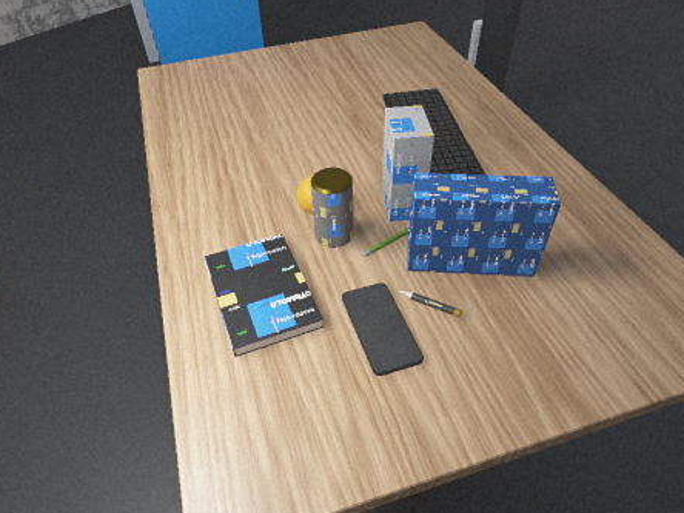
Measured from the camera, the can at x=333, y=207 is 79.4cm away.
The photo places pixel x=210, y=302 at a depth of 78.7cm.
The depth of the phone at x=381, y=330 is 73.3cm.
